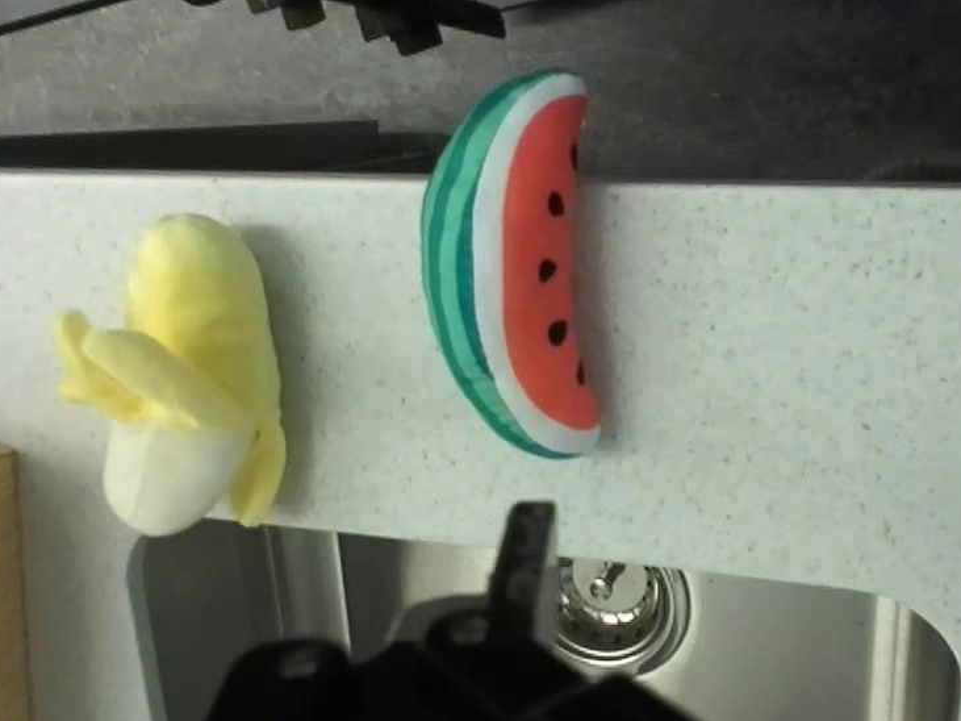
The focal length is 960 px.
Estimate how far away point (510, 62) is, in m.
1.189
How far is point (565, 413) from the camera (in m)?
0.342
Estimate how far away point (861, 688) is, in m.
0.533
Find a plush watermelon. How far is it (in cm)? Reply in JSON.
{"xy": [501, 183], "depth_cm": 30.9}
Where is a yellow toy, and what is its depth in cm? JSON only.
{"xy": [175, 374], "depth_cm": 33.8}
